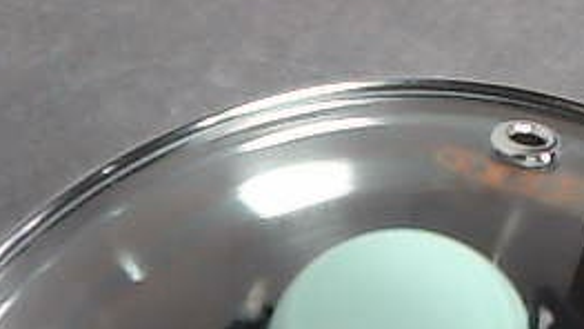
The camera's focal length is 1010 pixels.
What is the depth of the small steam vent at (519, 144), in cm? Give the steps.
Real span ≈ 1.2 cm
Opposite edges: (491, 144), (558, 144)
Apparent span = 558 - 491 = 67 px
Depth = focal length · real span / apparent span = 1010 · 1.2 / 67 = 18.1 cm
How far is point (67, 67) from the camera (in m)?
0.409
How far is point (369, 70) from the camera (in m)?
0.403
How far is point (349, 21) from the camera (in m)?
0.422
